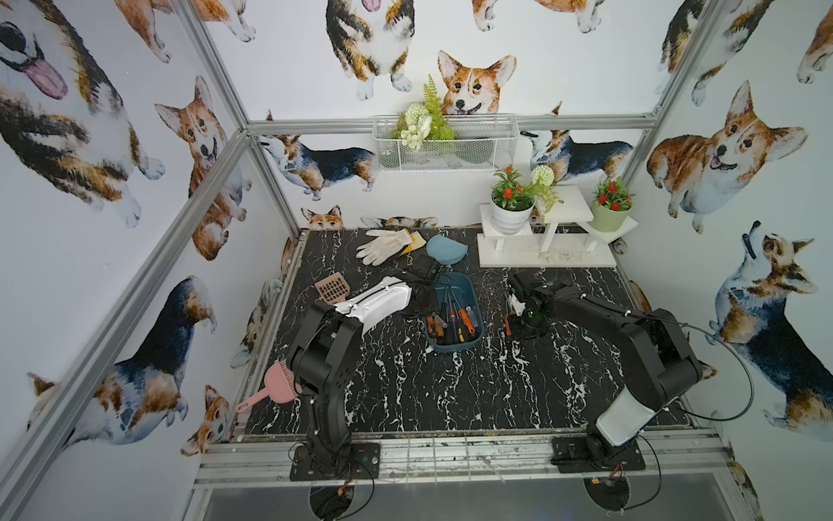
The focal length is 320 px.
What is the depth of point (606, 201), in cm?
93.6
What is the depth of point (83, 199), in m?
0.504
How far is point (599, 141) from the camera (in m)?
1.024
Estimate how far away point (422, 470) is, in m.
0.742
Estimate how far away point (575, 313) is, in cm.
60.9
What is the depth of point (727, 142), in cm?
75.9
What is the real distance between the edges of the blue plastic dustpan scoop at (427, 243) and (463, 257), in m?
0.143
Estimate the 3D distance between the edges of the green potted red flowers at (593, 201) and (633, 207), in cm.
10.7
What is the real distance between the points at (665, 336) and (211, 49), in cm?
113.2
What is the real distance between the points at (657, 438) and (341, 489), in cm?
76.3
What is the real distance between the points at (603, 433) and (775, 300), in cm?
43.6
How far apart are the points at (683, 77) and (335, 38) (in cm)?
89.5
